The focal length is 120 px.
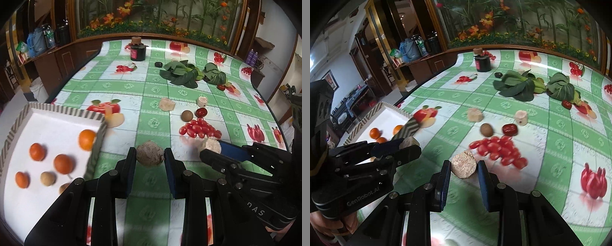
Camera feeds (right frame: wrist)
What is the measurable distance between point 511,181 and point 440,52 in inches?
58.23

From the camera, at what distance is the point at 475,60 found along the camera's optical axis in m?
0.354

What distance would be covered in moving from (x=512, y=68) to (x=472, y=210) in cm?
44.9

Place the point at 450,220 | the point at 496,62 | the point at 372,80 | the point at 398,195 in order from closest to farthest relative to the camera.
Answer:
the point at 398,195
the point at 450,220
the point at 496,62
the point at 372,80

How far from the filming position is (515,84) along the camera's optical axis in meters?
0.239

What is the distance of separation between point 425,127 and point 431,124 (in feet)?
0.053

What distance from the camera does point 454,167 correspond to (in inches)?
4.43

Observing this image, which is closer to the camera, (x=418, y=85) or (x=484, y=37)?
(x=418, y=85)

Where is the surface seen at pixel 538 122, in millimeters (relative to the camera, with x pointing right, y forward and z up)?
(143, 183, 23)

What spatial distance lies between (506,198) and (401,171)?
19.0 centimetres

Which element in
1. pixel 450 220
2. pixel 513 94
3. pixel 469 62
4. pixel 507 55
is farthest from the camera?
pixel 469 62

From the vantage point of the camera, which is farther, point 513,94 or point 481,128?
point 513,94

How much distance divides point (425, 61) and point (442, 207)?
59.02 inches

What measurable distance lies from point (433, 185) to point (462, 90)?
0.283m

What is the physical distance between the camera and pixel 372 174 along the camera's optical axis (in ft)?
0.229

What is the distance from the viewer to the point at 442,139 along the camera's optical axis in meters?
0.213

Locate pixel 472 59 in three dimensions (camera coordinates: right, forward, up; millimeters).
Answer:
(50, 460, 353)

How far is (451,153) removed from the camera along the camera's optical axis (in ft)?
0.621

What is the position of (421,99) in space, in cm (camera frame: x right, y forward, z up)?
(-13.2, 34.7, 11.6)

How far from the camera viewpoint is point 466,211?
12.6 centimetres

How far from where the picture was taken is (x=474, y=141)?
19.3 cm

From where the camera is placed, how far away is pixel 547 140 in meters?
0.156

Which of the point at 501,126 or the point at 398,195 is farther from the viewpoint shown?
the point at 501,126
